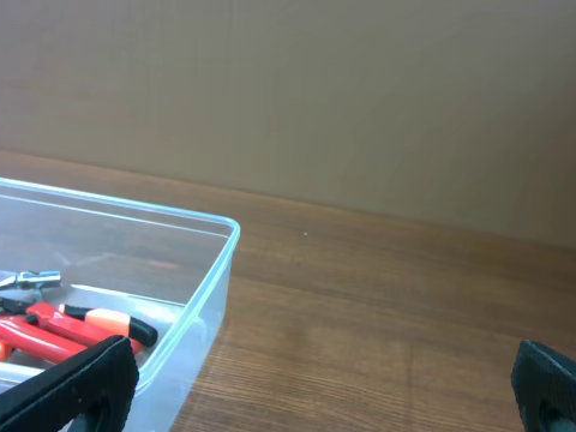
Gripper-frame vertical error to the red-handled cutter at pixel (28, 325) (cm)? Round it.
Down by 12 centimeters.
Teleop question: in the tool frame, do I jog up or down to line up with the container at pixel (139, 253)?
Down.
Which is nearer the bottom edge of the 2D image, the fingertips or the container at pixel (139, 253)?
The fingertips.
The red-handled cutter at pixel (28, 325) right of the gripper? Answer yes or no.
No.
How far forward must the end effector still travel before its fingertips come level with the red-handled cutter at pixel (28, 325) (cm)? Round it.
About 15 centimeters.
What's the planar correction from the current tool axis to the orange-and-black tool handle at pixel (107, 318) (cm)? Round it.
Left by 18 centimeters, then down by 14 centimeters.
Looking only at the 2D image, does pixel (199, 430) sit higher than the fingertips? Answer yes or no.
No.
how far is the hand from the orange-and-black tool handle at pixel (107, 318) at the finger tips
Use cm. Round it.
About 29 centimeters.
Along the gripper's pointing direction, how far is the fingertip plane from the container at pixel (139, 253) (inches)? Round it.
About 10 inches.
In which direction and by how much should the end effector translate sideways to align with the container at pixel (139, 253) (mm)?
Left by 174 millimeters.
